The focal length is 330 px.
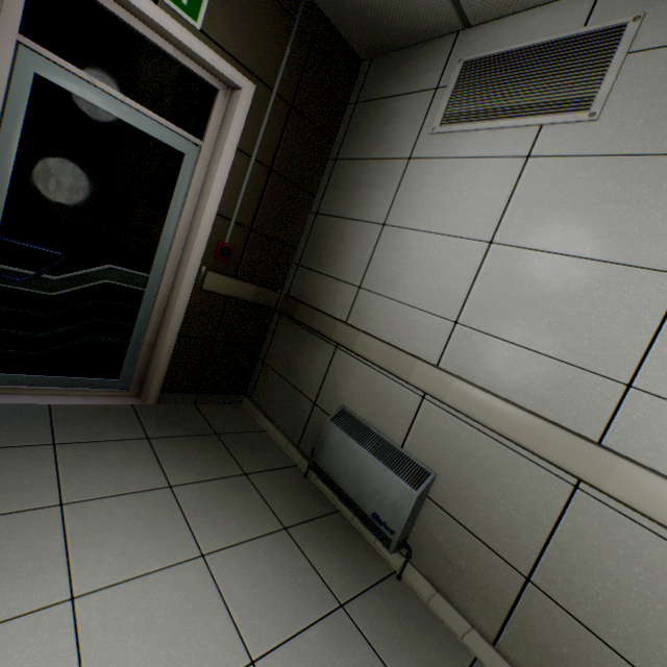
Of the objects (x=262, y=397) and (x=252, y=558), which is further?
(x=262, y=397)

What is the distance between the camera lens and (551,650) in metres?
1.43

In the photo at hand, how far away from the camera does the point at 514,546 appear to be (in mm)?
1584

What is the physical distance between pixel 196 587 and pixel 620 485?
1.81 m

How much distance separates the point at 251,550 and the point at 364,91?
3428 mm

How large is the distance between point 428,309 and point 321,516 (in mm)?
1499

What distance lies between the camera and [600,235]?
1544 mm

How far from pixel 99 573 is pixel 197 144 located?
2.57 metres

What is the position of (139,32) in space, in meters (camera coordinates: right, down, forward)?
(-1.18, -1.82, 2.02)

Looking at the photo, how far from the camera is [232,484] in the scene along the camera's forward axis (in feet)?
7.04

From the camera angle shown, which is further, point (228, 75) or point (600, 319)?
point (228, 75)

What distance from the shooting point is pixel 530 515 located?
156 centimetres

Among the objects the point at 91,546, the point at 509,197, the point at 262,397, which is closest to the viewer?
the point at 91,546

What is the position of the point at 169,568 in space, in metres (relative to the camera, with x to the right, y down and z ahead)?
(-0.72, 1.04, 1.47)

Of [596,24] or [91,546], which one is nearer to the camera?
[91,546]

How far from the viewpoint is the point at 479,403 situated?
68.8 inches

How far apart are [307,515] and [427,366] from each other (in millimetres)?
1211

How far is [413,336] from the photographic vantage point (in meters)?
2.13

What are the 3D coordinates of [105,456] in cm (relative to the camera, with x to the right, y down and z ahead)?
(-134, 73, 197)

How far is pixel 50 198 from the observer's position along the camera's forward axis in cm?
204

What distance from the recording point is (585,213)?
63.0 inches

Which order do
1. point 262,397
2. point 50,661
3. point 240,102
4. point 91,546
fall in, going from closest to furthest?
point 50,661
point 91,546
point 240,102
point 262,397

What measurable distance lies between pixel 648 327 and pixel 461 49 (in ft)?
6.90
